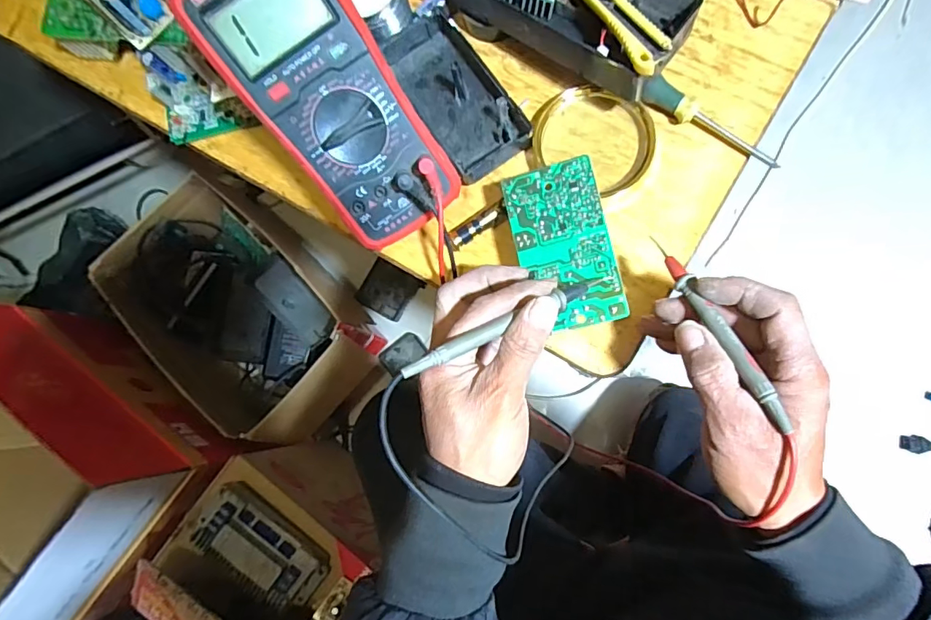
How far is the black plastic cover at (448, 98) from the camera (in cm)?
38.4
